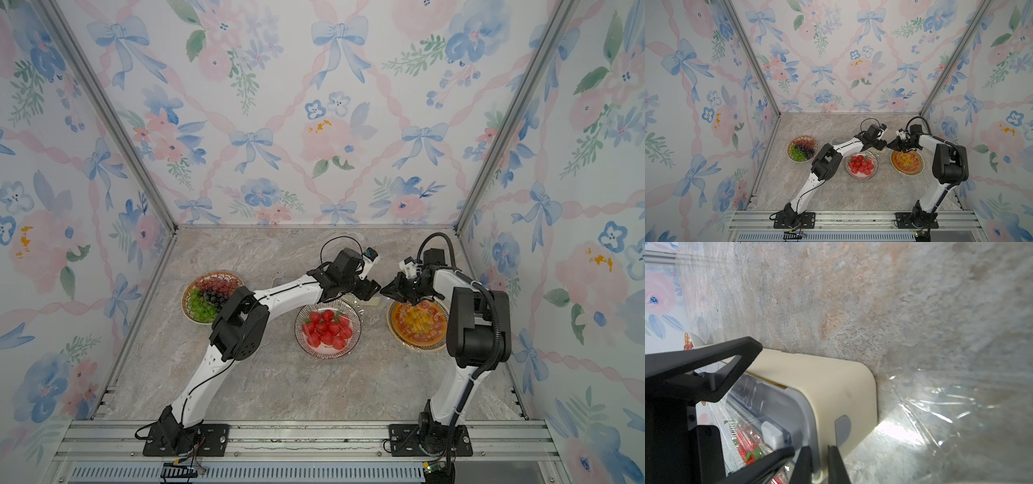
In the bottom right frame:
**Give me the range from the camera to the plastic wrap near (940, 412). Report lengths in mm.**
Close to 111mm.

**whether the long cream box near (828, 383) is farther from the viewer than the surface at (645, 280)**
Nope.

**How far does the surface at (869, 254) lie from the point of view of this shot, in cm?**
11.6cm.

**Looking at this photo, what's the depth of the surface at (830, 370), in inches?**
Looks like 4.8in.

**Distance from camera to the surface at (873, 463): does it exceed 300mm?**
Nope.

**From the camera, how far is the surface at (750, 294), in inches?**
It's about 9.4in away.

